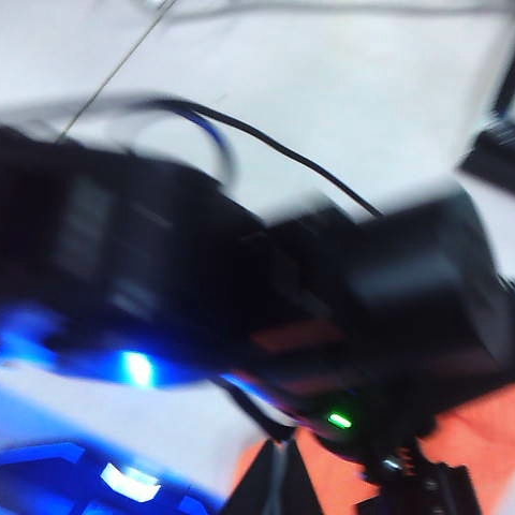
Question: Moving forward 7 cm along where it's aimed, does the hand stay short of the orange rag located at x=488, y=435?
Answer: Yes

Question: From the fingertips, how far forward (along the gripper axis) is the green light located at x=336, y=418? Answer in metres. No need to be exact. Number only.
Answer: 0.08

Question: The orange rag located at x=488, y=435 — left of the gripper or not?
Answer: No

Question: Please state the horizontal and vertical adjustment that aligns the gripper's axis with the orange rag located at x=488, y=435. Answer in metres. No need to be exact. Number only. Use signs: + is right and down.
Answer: (0.12, 0.21)

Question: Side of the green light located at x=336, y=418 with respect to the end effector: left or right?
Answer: right

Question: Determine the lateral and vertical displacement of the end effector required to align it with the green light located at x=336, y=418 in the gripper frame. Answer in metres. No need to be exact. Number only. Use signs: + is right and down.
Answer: (0.01, 0.08)

